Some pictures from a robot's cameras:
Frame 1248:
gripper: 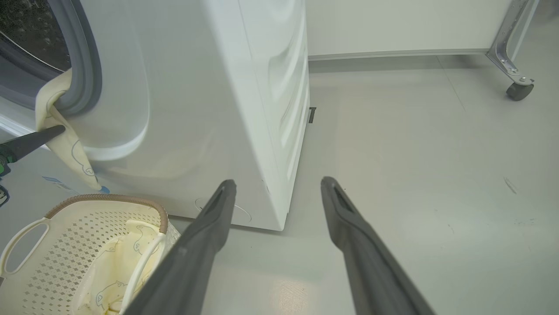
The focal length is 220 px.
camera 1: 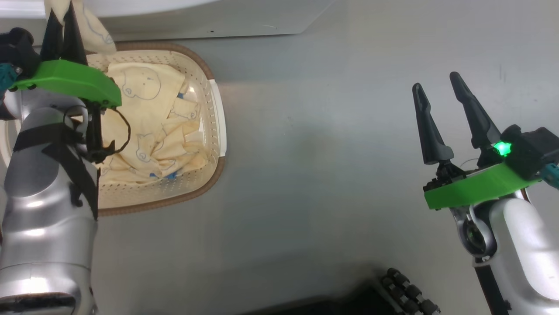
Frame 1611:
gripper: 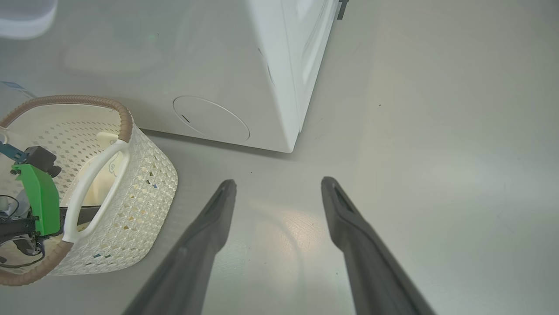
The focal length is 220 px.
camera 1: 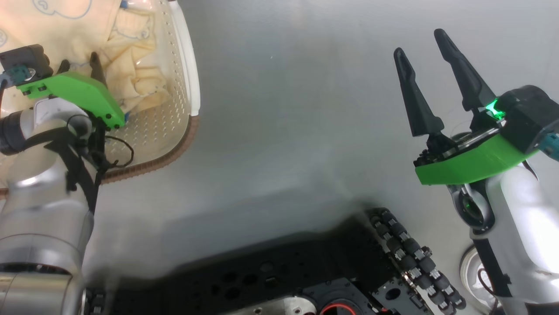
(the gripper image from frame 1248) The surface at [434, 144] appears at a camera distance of five hundred ten millimetres.
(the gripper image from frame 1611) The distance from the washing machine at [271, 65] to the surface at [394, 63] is three hundred six millimetres.
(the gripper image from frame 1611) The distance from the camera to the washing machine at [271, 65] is one hundred seventy-one millimetres.
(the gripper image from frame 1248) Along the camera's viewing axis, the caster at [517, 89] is five hundred forty millimetres out.
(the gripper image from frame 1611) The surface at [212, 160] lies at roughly three hundred fifty-two millimetres from the camera.
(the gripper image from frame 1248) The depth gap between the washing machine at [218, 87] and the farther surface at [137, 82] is thirty-six millimetres.
